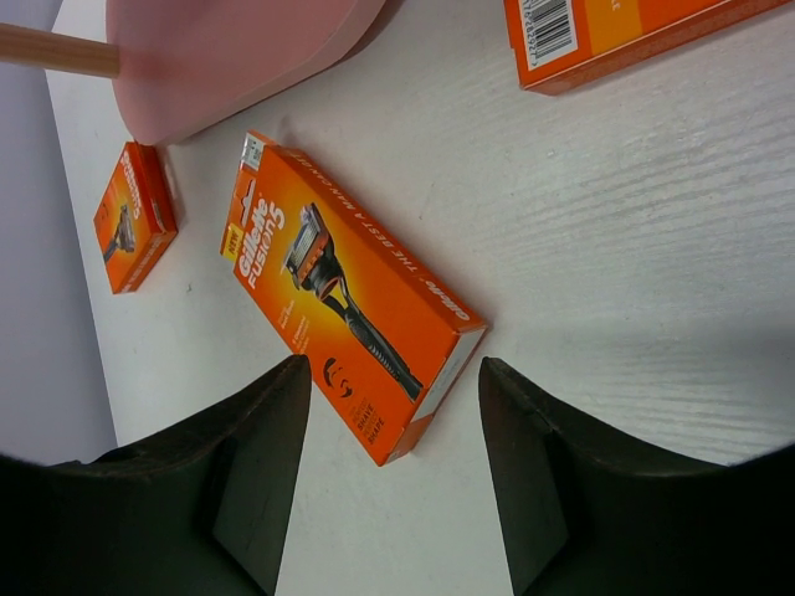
the orange pack at pixel (388, 338) ahead of fingertips along the gripper's pointing direction: 6cm.
